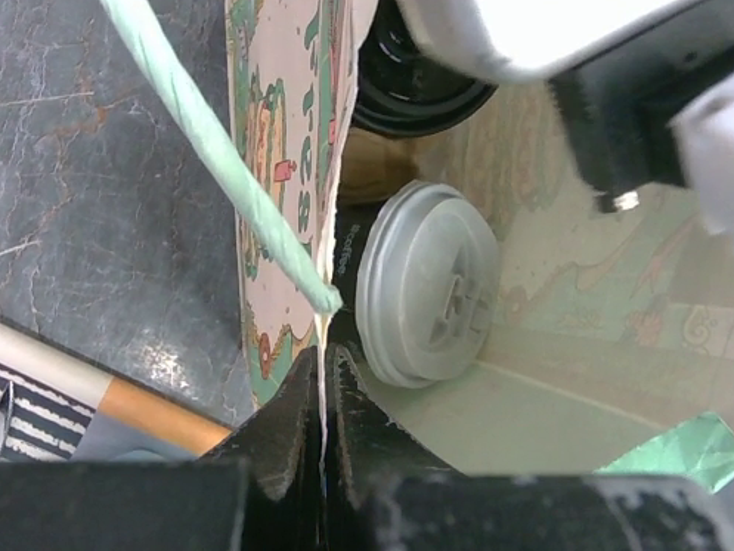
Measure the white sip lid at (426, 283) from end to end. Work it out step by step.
True size ≈ 9.1 cm
Endpoints: (406, 386), (446, 186)
Size in pixels = √((446 − 406)² + (386 − 186)²) = 204 px
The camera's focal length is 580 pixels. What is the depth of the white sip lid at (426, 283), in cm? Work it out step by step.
Distance = focal length × true size / size in pixels = 580 × 9.1 / 204 = 25.9 cm
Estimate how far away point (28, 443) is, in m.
0.329
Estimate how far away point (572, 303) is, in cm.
22.6
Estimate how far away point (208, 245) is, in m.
0.345
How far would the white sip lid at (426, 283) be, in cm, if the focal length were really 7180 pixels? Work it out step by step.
Distance = focal length × true size / size in pixels = 7180 × 9.1 / 204 = 320.3 cm
